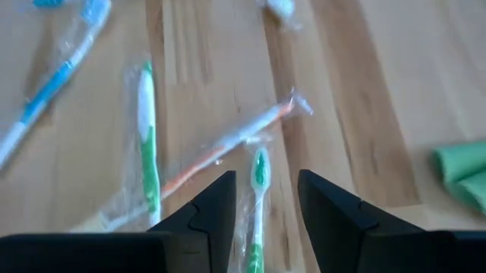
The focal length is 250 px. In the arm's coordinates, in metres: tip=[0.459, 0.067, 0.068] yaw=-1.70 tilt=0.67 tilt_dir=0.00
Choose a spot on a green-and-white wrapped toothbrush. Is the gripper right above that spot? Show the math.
Green-and-white wrapped toothbrush: at (258, 200)
Where the gripper would land: (272, 191)
Gap right in the picture ≈ -0.009 m
Gap up in the picture ≈ -0.005 m
Picture right, in the arm's axes = (cos(yaw), sin(yaw)) = (cos(-1.70), sin(-1.70)) = (-0.129, -0.992)
Picture up, in the arm's axes = (-sin(yaw), cos(yaw)) = (0.992, -0.129)
Move = gap right × picture right + gap up × picture up = -0.009 × (-0.129, -0.992) + (-0.005) × (0.992, -0.129) = (-0.004, 0.010) m
Goal = tip + move = (0.459, 0.067) + (-0.004, 0.010) = (0.455, 0.077) m
Length of the move = √((-0.004)² + 0.010²) = 0.011 m
Lined up (within 0.02 m)? 0.011 < 0.02, so yes
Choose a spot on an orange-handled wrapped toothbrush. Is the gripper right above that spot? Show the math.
Orange-handled wrapped toothbrush: at (228, 144)
Where the gripper would land: (272, 191)
Gap right in the picture ≈ -0.029 m
Gap up in the picture ≈ 0.032 m
Picture right, in the arm's axes = (cos(yaw), sin(yaw)) = (cos(-1.70), sin(-1.70)) = (-0.129, -0.992)
Picture up, in the arm's axes = (-sin(yaw), cos(yaw)) = (0.992, -0.129)
Move = gap right × picture right + gap up × picture up = -0.029 × (-0.129, -0.992) + 0.032 × (0.992, -0.129) = (0.035, 0.025) m
Goal = tip + move = (0.459, 0.067) + (0.035, 0.025) = (0.494, 0.092) m
Length of the move = √(0.035² + 0.025²) = 0.043 m
Lined up (within 0.02 m)? 0.043 ≥ 0.02, so no
